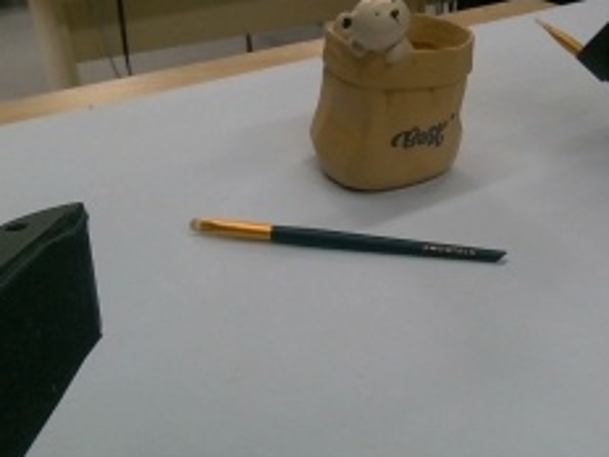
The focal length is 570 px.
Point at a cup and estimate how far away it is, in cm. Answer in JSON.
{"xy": [395, 101], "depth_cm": 28.2}
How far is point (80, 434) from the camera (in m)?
0.189
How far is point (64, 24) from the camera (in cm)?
147.1
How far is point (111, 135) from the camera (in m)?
0.370
